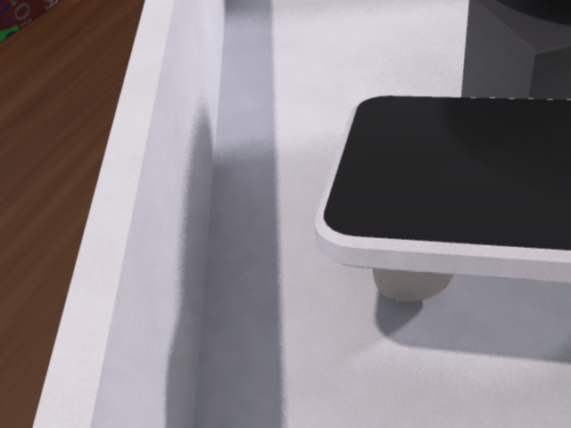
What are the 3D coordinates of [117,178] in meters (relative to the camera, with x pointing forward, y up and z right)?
(0.150, 0.007, -0.033)

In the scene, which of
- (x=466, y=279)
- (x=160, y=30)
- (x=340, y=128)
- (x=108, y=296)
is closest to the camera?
(x=108, y=296)

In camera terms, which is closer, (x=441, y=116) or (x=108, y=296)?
(x=108, y=296)

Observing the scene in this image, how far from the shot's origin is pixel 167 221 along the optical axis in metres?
0.175

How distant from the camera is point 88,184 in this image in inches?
10.80

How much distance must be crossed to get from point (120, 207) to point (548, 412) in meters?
0.115

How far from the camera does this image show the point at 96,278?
0.129 metres

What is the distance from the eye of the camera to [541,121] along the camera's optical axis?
0.197 metres

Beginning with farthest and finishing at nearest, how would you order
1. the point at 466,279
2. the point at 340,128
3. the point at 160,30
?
1. the point at 340,128
2. the point at 466,279
3. the point at 160,30

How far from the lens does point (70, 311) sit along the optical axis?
12.3cm

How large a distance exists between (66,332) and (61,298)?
117 mm

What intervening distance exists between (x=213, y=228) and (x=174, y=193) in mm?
59

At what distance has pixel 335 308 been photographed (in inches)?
8.47

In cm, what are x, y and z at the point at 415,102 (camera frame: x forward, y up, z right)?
(21.2, 3.1, 3.6)

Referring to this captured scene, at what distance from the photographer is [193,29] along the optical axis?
0.806ft

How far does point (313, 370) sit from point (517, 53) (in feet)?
0.396

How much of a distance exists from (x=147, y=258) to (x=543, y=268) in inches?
3.16

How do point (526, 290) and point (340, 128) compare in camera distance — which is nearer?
point (526, 290)

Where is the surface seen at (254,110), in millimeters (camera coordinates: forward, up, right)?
(298, 41, -12)

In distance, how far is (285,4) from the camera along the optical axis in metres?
0.367

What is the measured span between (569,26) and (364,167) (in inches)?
4.01

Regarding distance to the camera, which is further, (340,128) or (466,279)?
(340,128)

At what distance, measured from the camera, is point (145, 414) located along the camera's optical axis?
140mm
